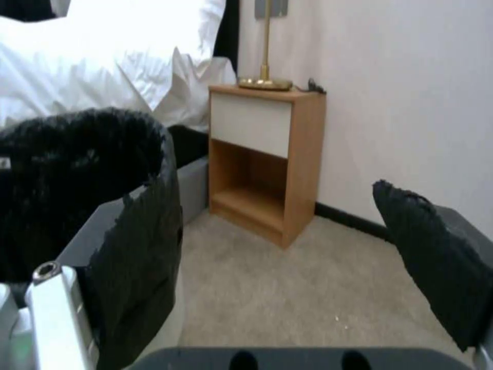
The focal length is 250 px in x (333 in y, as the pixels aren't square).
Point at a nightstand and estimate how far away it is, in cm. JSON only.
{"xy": [266, 134], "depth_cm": 92.0}
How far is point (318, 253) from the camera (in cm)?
96.5
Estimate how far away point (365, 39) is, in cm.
98.2
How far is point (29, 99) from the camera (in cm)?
59.5
